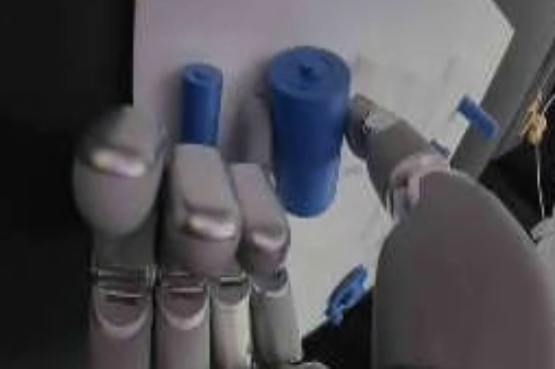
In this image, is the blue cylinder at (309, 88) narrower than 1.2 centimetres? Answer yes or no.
No.

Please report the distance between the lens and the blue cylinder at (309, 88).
Approx. 10.7 centimetres.

